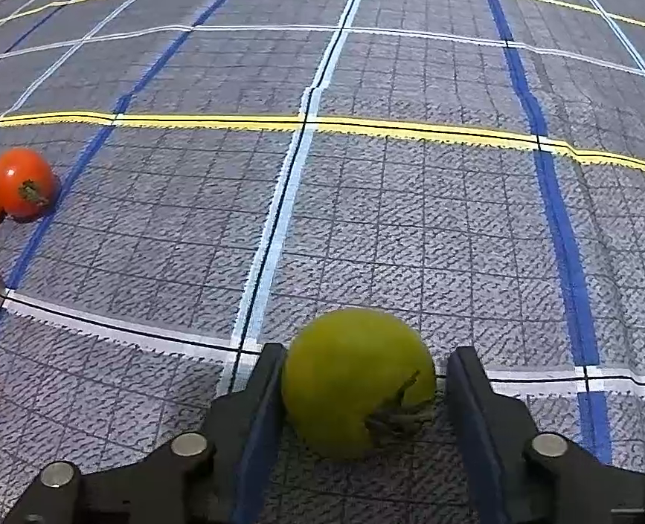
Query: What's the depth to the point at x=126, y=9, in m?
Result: ~0.327 m.
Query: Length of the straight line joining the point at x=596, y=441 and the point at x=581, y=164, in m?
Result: ~0.123 m.
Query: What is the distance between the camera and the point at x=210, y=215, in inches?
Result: ~6.7 in.
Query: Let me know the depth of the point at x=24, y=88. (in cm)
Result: ~26.0 cm.
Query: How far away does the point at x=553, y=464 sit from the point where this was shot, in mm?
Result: ~67 mm.
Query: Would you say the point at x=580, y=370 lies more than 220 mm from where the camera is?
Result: Nope.
